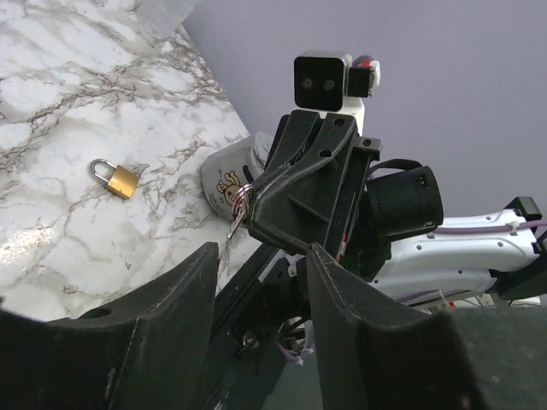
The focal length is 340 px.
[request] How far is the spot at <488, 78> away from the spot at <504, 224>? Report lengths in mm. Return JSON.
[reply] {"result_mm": 319}
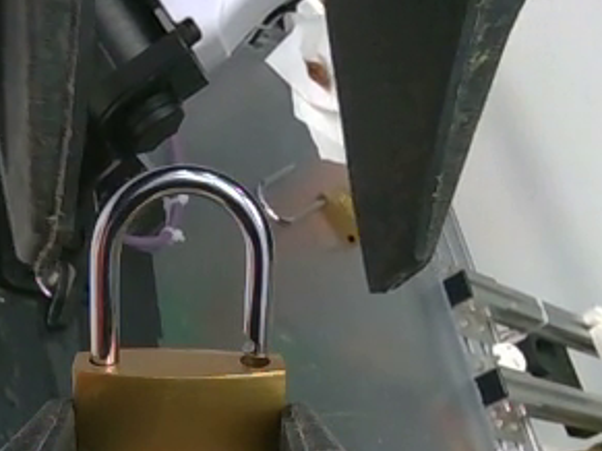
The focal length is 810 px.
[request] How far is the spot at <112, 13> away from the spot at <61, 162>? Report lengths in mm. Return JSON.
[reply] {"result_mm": 336}
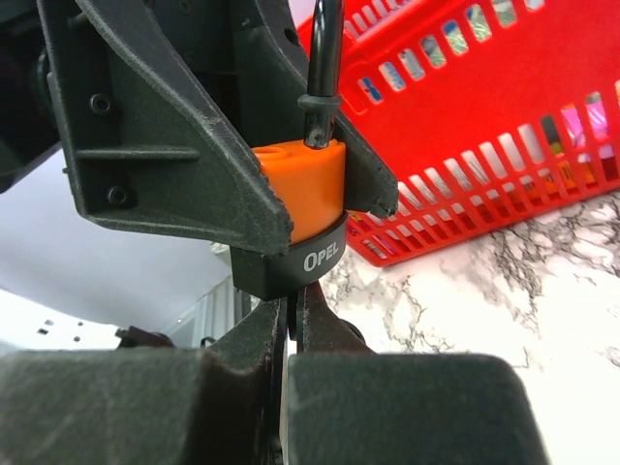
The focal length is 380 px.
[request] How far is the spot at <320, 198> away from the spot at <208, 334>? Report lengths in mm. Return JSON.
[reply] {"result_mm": 555}
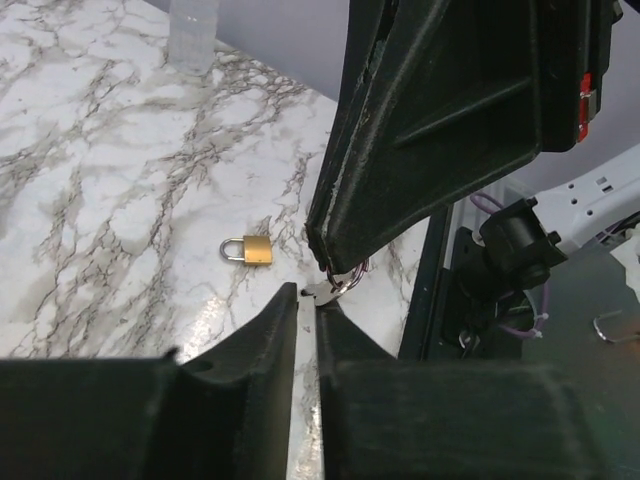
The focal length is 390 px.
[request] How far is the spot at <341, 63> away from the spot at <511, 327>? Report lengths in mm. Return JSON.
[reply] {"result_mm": 498}
